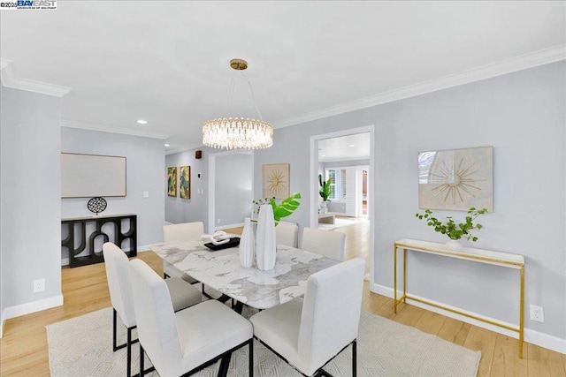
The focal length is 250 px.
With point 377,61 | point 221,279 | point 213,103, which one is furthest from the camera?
point 213,103

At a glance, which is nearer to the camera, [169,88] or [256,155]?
[169,88]

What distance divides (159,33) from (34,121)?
1988 mm

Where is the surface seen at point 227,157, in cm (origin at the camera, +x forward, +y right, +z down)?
(712, -157, -88)

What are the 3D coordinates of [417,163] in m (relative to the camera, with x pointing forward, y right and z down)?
(2.65, 1.43, -0.26)

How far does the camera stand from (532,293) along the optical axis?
205cm

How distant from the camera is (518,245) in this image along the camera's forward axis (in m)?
2.11

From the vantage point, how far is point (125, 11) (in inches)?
58.4

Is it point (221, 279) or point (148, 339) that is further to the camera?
point (221, 279)

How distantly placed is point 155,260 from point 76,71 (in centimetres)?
304

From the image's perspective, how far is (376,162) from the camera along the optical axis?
2.97 m

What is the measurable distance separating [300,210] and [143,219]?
3.14 meters

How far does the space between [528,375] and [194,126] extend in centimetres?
480

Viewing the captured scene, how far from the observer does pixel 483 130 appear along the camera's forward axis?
228cm

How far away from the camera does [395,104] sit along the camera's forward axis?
2816 millimetres

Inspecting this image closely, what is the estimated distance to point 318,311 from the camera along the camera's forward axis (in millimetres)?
1200

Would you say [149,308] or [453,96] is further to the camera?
[453,96]

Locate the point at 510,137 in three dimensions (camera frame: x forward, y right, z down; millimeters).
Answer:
(2146, 1947, -438)

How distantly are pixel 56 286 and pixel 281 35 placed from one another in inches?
133

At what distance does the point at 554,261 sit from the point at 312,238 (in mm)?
1920

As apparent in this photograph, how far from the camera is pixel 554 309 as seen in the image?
197cm

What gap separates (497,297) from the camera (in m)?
2.23

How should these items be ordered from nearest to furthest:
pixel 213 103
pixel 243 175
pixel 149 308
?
1. pixel 149 308
2. pixel 213 103
3. pixel 243 175
